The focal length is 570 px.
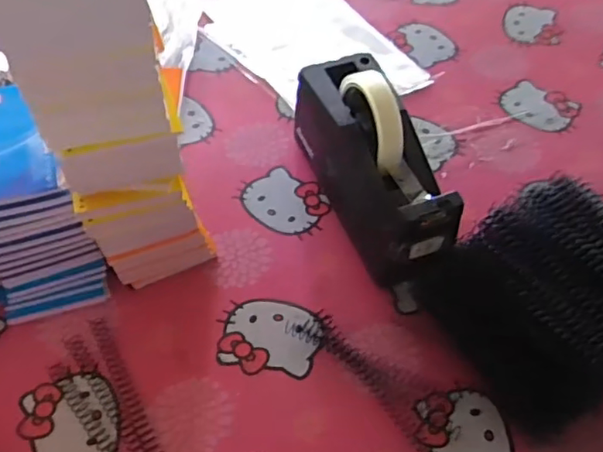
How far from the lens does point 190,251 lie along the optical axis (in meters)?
0.484

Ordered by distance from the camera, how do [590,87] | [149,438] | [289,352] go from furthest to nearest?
[590,87] → [289,352] → [149,438]

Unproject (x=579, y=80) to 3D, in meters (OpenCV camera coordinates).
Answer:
(0.324, -0.167, 0.688)

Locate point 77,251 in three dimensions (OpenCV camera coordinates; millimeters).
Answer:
(-183, 21, 455)

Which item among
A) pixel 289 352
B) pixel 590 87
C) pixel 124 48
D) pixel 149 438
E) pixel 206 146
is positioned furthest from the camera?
pixel 590 87

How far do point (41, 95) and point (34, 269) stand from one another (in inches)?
7.02

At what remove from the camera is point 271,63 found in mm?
687

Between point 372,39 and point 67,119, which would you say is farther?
point 372,39

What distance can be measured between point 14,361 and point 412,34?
22.78 inches

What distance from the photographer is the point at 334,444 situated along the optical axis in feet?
1.388

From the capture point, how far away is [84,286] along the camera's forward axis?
1.553 feet

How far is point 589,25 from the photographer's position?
2.487ft

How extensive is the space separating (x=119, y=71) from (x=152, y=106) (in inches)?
1.27

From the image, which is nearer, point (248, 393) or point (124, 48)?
point (124, 48)

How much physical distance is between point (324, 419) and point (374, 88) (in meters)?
0.272

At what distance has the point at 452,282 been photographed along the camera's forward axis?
47.3cm

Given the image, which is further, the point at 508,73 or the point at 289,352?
the point at 508,73

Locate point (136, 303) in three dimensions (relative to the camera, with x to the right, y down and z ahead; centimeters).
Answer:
(-14.4, 6.8, 48.4)

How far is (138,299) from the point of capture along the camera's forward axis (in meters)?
0.486

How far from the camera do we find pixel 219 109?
63.2 centimetres

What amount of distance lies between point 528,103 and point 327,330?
1.230ft

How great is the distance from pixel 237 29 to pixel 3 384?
48.8 cm

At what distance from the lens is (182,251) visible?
0.480m
